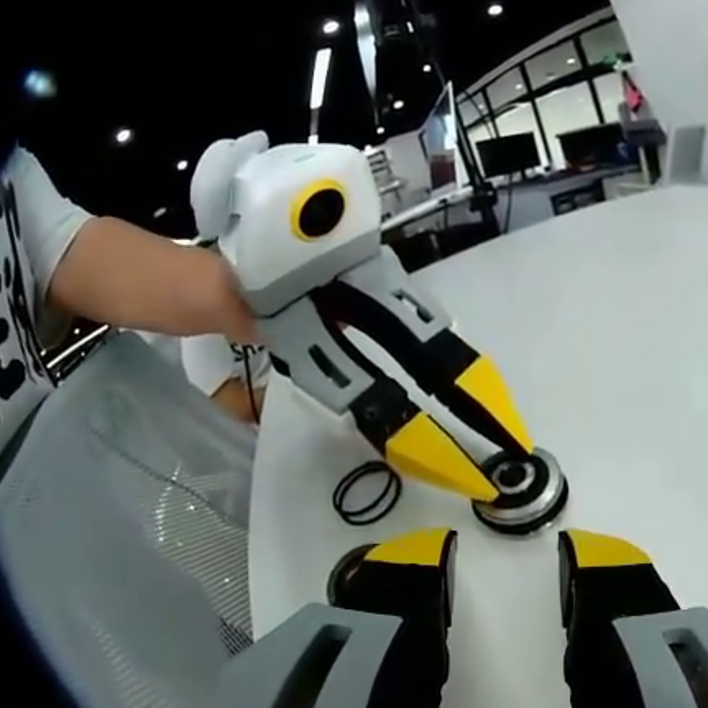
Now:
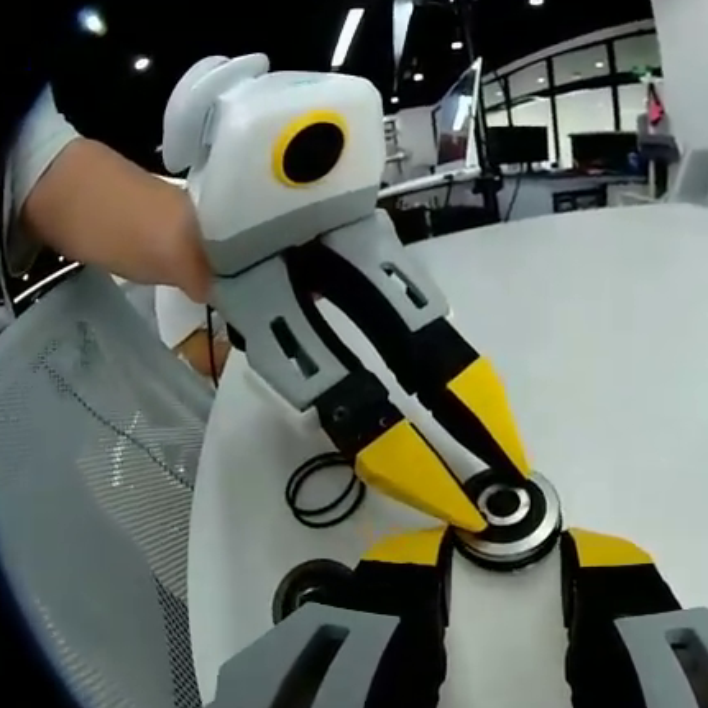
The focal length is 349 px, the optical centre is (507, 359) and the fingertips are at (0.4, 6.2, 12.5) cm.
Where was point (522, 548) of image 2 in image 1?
[531, 511]
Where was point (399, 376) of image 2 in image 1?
[417, 379]
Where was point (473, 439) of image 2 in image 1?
[483, 425]
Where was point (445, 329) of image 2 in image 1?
[450, 337]
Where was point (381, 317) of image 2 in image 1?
[397, 334]
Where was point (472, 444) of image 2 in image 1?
[482, 429]
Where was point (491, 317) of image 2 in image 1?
[498, 325]
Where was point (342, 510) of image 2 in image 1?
[384, 505]
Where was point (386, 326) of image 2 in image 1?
[401, 340]
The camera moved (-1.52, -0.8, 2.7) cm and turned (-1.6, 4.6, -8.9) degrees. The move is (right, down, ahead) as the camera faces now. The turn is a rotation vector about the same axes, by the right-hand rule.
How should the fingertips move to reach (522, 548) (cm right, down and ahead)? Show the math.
Match in image 1: (531, 511)
Lens distortion: too large to triangulate
Depth by eye: about 10.8 cm
Right of the camera: about 0.5 cm
Down from the camera: about 6.5 cm
Offset = (right, down, depth) - fingertips = (0.5, 6.5, 10.8) - (0.4, 6.2, 12.5) = (0.1, 0.3, -1.7) cm
Would the fingertips close on that exact spot? yes
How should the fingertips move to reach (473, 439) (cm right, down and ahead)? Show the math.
Match in image 1: (483, 425)
Lens distortion: small
Corrected for the turn = (483, 425) rotated by (1.6, -4.6, 8.9) degrees = (446, 409)
Disparity in y = 409 - 439 = -30 px
Pixels from centre = 409 - 359 = 50 px
Depth = (focal length * move down - pixels from centre * move ahead) / disparity = (349 * (-0.8) - 50 * 2.7) / (-30) = (-279.2 - 135) / (-30) = -414.2 / (-30) = 13.8 cm
Right of the camera = (x - centre x) * depth / focal length = (473 - 507) * 13.8 / 349 = -1.3 cm
Down from the camera = (y - centre y) * depth / focal length = (439 - 359) * 13.8 / 349 = 3.2 cm
Offset = (right, down, depth) - fingertips = (-1.3, 3.2, 13.8) - (0.4, 6.2, 12.5) = (-1.7, -3.0, 1.3) cm
Would the fingertips close on that exact spot? no
